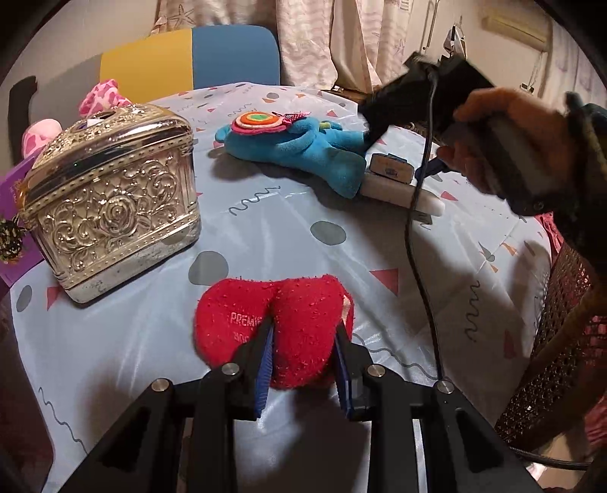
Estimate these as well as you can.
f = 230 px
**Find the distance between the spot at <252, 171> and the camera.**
25.3 cm

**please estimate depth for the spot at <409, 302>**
14.9 cm

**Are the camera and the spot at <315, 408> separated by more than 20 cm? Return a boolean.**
False

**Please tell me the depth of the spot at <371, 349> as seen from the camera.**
12.3 cm

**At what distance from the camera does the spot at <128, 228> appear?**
11.0 cm

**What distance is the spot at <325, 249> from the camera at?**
17.7 cm

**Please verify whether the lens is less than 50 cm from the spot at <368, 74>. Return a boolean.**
False

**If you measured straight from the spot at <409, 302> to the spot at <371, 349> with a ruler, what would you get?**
4.9 cm

